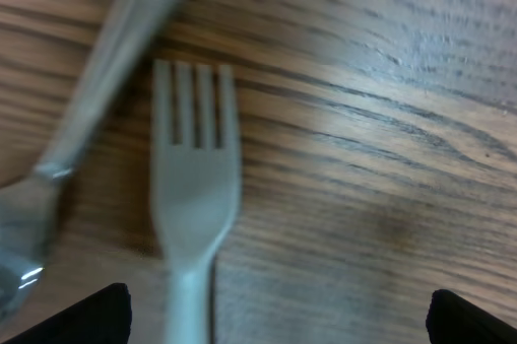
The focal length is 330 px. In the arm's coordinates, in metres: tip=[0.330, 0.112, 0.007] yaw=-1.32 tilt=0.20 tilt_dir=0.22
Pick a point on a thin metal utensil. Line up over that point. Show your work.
Thin metal utensil: at (195, 168)
Where the gripper would land: (278, 271)
Offset right in the image ≈ -0.026 m
Offset up in the image ≈ 0.036 m
Image right, in the arm's axes = (cos(yaw), sin(yaw)) = (cos(-1.32), sin(-1.32)) = (0.248, -0.969)
Image up, in the arm's axes = (-sin(yaw), cos(yaw)) = (0.969, 0.248)
Move = offset right * image right + offset up * image up = -0.026 * (0.248, -0.969) + 0.036 * (0.969, 0.248) = (0.028, 0.034) m
New position = tip + move = (0.330, 0.112) + (0.028, 0.034) = (0.358, 0.146) m
Distance to move = sqrt(0.028^2 + 0.034^2) = 0.044 m
Already lined up (within 0.02 m)? 0.044 >= 0.02, so no
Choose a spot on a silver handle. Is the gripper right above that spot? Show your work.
Silver handle: at (136, 16)
Where the gripper would land: (278, 271)
Offset right in the image ≈ -0.040 m
Offset up in the image ≈ 0.078 m
Image right, in the arm's axes = (cos(yaw), sin(yaw)) = (cos(-1.32), sin(-1.32)) = (0.248, -0.969)
Image up, in the arm's axes = (-sin(yaw), cos(yaw)) = (0.969, 0.248)
Move = offset right * image right + offset up * image up = -0.040 * (0.248, -0.969) + 0.078 * (0.969, 0.248) = (0.066, 0.058) m
New position = tip + move = (0.330, 0.112) + (0.066, 0.058) = (0.396, 0.170) m
Distance to move = sqrt(0.066^2 + 0.058^2) = 0.088 m
Lined up (within 0.02 m)? 0.088 >= 0.02, so no
